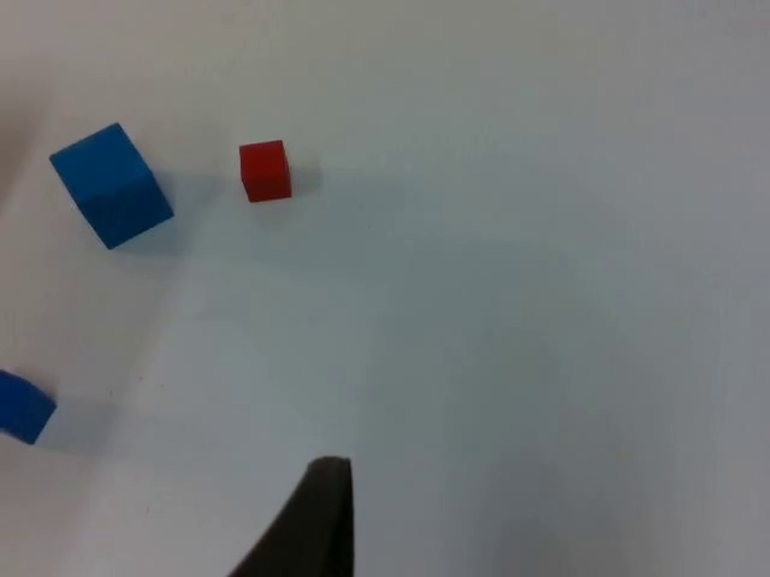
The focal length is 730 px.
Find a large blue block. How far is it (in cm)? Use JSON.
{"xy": [111, 184], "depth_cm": 45.6}
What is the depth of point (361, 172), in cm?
51.8
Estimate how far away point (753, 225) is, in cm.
48.5
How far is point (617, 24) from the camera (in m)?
0.58
